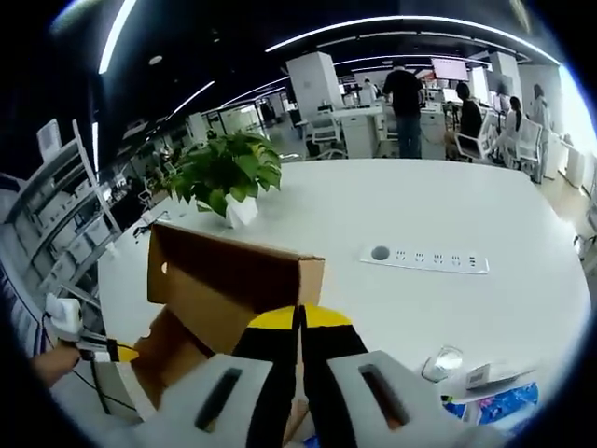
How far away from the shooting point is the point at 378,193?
1.909 feet

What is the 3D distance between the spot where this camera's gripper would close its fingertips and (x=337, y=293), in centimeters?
23.4

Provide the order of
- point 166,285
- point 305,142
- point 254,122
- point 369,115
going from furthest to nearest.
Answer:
point 254,122 → point 305,142 → point 369,115 → point 166,285

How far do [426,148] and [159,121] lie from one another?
704.6cm

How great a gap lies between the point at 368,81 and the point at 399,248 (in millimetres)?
6343

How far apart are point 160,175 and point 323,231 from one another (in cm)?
653.4

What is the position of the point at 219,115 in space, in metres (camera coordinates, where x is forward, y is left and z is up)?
(5.319, 2.564, 3.386)

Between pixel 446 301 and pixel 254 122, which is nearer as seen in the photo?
pixel 446 301

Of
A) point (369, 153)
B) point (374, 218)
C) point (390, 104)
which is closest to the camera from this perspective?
point (374, 218)

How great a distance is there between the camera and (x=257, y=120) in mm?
5593

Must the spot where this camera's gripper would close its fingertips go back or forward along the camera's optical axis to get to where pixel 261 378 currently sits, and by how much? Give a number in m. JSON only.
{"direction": "back", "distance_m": 0.079}

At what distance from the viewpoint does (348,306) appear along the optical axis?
0.310m

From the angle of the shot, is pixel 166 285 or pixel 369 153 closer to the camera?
pixel 166 285

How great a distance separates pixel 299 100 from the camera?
15.645 feet

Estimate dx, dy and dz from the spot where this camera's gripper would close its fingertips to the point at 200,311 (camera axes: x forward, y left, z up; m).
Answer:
(0.101, 0.150, -0.072)

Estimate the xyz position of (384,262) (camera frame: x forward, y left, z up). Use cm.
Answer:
(36.4, -17.2, -8.6)

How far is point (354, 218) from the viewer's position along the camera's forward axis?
510 millimetres

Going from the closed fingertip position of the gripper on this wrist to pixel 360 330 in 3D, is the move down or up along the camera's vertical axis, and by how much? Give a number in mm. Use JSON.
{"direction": "down", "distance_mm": 120}

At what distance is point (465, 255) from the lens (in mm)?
299

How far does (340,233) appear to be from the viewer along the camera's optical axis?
477 mm

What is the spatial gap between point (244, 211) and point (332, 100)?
509.2 cm

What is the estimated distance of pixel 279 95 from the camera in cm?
502.5

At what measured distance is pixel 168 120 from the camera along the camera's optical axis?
474.6 cm

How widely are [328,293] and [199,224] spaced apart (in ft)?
2.071

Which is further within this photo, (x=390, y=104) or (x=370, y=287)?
(x=390, y=104)

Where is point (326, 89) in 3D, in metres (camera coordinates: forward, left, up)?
(4.307, -0.728, 3.449)

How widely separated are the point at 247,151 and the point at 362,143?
263.3 cm
